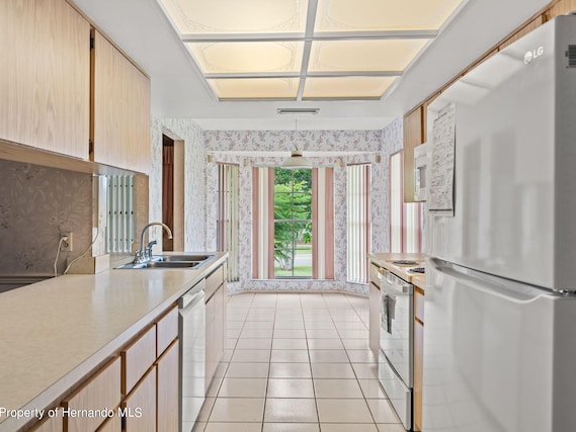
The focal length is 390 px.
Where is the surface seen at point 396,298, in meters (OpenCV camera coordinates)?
(0.71, 0.54, 2.58)

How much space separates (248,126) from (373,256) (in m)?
3.17

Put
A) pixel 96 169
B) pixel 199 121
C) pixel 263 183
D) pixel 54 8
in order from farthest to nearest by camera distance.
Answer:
pixel 263 183 → pixel 199 121 → pixel 96 169 → pixel 54 8

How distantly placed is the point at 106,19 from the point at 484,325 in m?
2.05

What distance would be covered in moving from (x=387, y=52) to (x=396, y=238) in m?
3.44

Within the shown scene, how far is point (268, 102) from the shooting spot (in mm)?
3300

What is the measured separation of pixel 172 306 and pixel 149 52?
1458 millimetres

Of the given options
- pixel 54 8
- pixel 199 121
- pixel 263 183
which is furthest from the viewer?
pixel 263 183

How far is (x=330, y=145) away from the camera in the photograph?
6.20m

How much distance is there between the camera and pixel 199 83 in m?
2.81

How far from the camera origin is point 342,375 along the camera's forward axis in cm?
320

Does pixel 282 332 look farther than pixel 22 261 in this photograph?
Yes

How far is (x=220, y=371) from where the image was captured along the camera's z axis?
3.25 meters

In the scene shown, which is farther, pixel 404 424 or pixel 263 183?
pixel 263 183

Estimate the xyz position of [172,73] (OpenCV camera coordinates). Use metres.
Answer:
(-0.77, -0.96, 2.61)

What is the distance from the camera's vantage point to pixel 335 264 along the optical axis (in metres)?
6.66

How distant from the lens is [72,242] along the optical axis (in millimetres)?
2372

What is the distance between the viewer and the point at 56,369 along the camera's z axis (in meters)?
0.95

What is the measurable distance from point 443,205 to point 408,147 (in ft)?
7.25

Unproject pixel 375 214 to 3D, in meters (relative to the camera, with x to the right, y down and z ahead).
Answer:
(1.36, -0.02, 6.19)

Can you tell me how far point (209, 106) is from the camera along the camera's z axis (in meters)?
3.44

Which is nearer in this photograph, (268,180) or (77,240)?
(77,240)

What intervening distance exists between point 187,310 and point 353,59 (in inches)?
72.0
